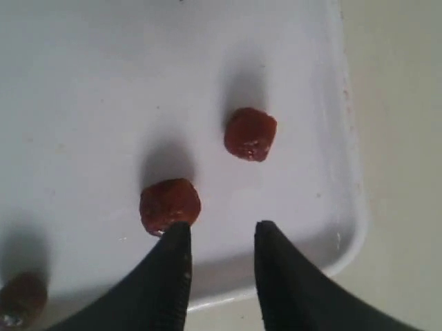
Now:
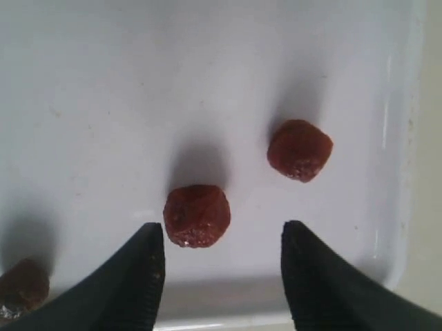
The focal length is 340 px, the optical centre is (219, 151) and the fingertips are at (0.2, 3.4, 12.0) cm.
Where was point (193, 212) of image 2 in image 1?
[163, 205]
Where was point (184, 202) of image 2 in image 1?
[154, 197]
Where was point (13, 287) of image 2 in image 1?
[14, 298]
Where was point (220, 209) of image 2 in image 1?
[189, 197]
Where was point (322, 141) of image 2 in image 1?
[267, 122]
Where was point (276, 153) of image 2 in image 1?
[231, 139]
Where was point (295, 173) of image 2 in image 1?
[248, 154]
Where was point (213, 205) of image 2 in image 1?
[182, 195]
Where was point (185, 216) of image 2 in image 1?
[156, 209]
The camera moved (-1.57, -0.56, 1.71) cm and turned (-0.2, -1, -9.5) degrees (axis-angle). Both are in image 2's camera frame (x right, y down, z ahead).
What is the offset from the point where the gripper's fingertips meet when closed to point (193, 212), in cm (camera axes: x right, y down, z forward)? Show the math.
In image 1: (163, 205)
Lens distortion: small
Without the rotation = (163, 205) rotated by (0.2, 1, 9.5) degrees = (161, 194)
Parallax in x = 161 − 193 = -32 px
Pixels from centre = 161 − 219 = -58 px
Depth = (focal length × move right − pixels from centre × move ahead) / parallax = (340 × (-1.57) − (-58) × 1.71) / (-32) = (-533.8 − (-99.18)) / (-32) = -434.62 / (-32) = 13.6 cm
Right of the camera = (x − centre x) × depth / focal length = (193 − 219) × 13.6 / 340 = -1.0 cm
Down from the camera = (y − centre y) × depth / focal length = (212 − 151) × 13.6 / 340 = 2.4 cm
Offset = (right, down, depth) − fingertips = (-1.0, 2.4, 13.6) − (0.2, 3.4, 12.0) = (-1.2, -1.0, 1.6) cm
Between the fingers? no
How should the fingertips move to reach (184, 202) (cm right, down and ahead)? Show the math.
In image 1: (154, 197)
Lens distortion: small
Without the rotation = (154, 197) rotated by (0.2, 1, 9.5) degrees = (154, 185)
Parallax in x = 154 − 184 = -30 px
Pixels from centre = 154 − 219 = -65 px
Depth = (focal length × move right − pixels from centre × move ahead) / parallax = (340 × (-1.57) − (-65) × 1.71) / (-30) = (-533.8 − (-111.15)) / (-30) = -422.65 / (-30) = 14.1 cm
Right of the camera = (x − centre x) × depth / focal length = (184 − 219) × 14.1 / 340 = -1.5 cm
Down from the camera = (y − centre y) × depth / focal length = (202 − 151) × 14.1 / 340 = 2.1 cm
Offset = (right, down, depth) − fingertips = (-1.5, 2.1, 14.1) − (0.2, 3.4, 12.0) = (-1.7, -1.3, 2.1) cm
Between the fingers? no
